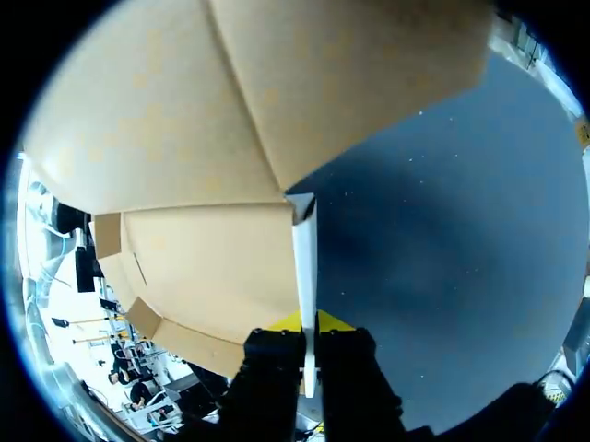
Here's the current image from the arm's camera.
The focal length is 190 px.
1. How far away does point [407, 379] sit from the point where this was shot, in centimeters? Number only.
15.5
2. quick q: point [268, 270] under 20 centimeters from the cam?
yes
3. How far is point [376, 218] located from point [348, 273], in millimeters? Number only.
63
